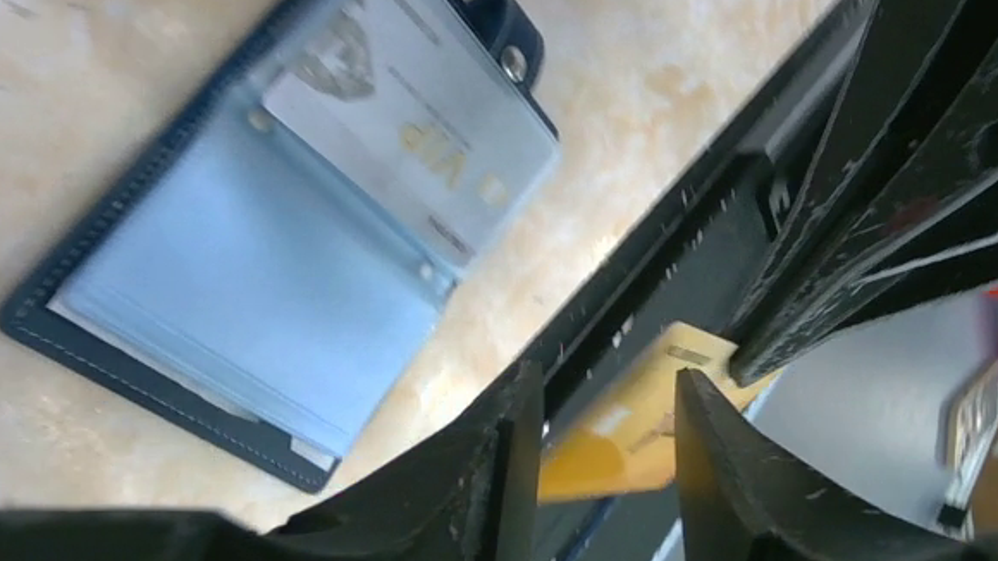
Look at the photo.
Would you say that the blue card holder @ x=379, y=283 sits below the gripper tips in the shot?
no

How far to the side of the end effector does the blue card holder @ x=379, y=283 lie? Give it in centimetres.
7.1 cm left

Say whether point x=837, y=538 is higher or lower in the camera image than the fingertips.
lower

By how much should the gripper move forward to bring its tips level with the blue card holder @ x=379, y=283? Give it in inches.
2.9 in

